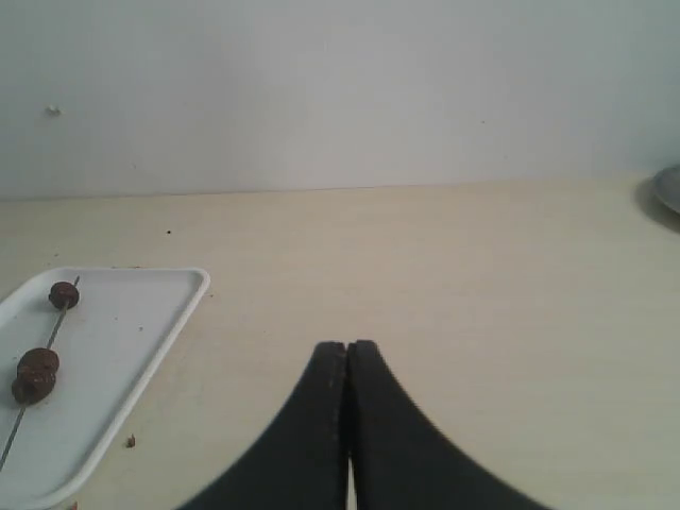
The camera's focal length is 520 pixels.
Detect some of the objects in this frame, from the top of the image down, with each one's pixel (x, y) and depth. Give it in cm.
1. gray bowl: [666, 183]; 59.2 cm
2. brown ball on skewer: [64, 293]; 48.1 cm
3. white tray: [124, 322]; 46.2 cm
4. brown ball on skewer: [37, 358]; 40.0 cm
5. brown ball on skewer: [31, 386]; 38.0 cm

